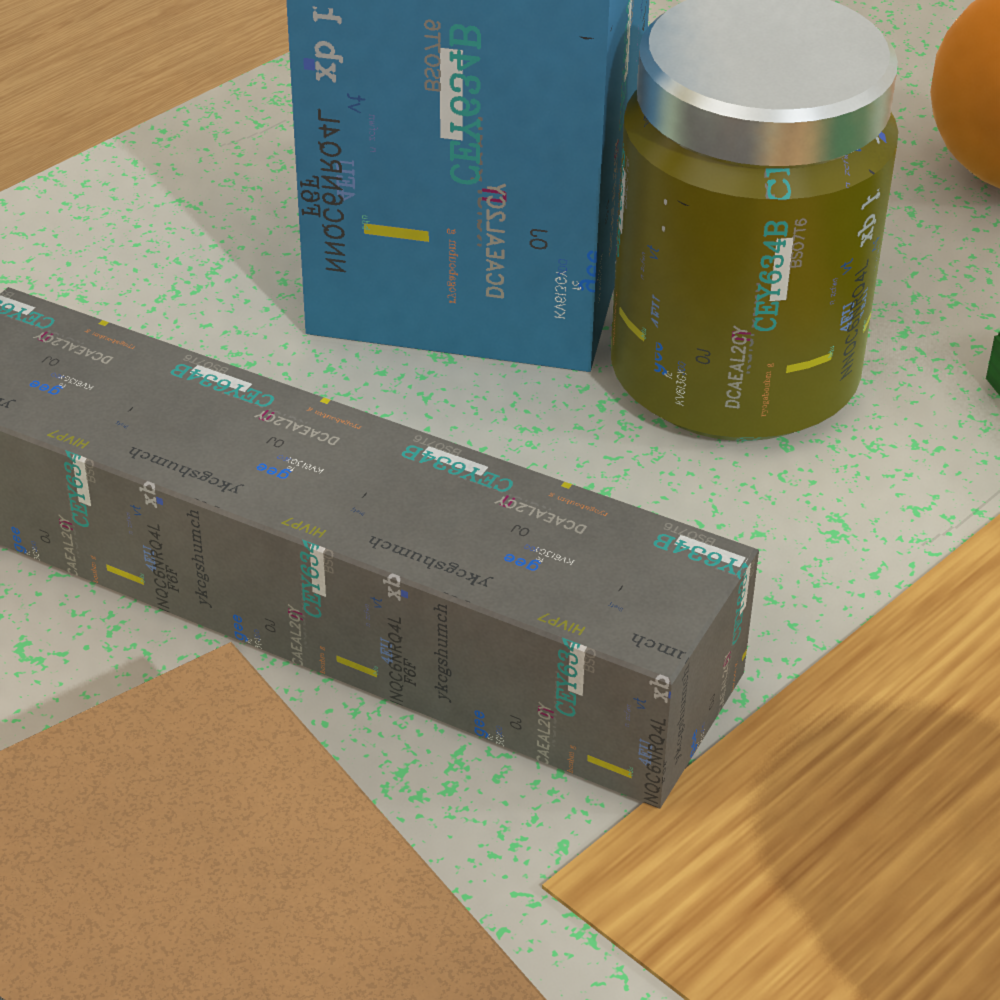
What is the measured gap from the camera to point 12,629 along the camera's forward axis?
18.99 inches

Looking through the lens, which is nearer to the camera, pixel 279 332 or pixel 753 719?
pixel 753 719

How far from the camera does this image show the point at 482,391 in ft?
1.797

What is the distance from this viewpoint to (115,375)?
0.488 meters

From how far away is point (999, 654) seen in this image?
0.479 meters

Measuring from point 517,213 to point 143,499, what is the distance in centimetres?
12.2

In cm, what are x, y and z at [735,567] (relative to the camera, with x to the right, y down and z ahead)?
(4.8, 1.4, 44.3)

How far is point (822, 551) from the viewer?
505 mm

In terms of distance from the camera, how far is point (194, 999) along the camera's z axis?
36.6cm

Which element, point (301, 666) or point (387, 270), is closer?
point (301, 666)

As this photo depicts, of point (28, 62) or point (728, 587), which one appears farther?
point (28, 62)

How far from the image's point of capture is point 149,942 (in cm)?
37.5

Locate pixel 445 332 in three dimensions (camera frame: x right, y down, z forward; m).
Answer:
(-0.014, -0.042, 0.554)

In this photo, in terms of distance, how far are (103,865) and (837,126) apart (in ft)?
0.731

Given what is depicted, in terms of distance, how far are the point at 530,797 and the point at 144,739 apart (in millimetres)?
84

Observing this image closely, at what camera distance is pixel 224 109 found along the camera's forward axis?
25.44 inches

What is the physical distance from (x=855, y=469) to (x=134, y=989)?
235 millimetres
